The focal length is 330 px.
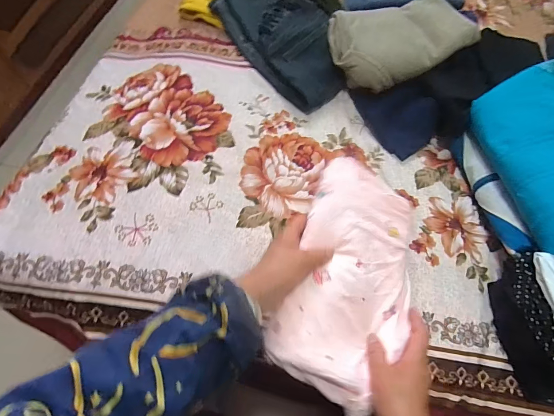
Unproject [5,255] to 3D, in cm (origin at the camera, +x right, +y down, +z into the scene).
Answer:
(-39.4, 6.9, 51.9)

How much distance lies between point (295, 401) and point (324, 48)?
31.29 inches

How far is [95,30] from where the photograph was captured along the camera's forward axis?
1421 millimetres

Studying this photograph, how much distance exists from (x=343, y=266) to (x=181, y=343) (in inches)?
8.22

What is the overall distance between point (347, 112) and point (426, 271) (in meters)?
0.33

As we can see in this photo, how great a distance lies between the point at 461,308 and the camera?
0.47 m

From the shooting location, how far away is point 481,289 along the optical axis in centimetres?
47.3

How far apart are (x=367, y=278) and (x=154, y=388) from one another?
269 mm

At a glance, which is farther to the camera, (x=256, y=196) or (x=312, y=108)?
(x=312, y=108)

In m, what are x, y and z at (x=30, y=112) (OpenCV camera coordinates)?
(-0.866, -0.339, 1.238)

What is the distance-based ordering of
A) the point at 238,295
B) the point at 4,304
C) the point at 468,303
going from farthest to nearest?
the point at 4,304
the point at 468,303
the point at 238,295

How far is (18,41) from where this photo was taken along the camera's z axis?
1138 mm

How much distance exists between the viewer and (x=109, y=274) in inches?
19.66

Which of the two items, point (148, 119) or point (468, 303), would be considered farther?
point (148, 119)

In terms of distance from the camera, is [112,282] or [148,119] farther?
[148,119]

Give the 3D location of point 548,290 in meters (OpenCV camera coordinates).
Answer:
(0.336, 0.101, 0.384)

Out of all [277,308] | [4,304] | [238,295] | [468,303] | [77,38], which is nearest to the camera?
[238,295]

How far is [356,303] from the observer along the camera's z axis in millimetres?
406

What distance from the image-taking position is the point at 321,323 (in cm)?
37.5

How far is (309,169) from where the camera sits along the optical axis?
58.1 centimetres

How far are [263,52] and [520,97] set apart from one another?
46.9 centimetres

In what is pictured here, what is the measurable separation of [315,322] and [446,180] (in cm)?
36.9

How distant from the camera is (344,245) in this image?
0.43 metres
